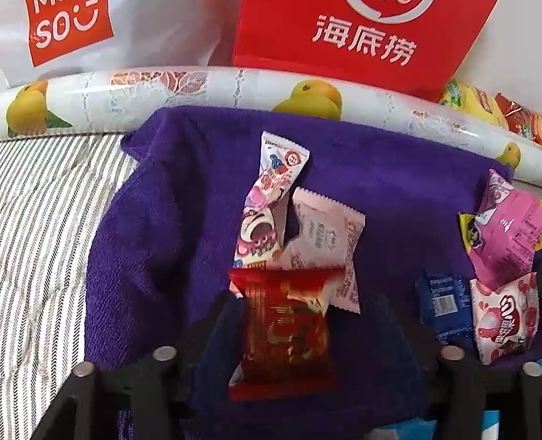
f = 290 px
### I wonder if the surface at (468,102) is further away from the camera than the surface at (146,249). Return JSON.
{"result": true}

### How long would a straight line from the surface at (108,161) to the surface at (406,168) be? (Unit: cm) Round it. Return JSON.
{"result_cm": 26}

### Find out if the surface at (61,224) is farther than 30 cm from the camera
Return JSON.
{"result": false}

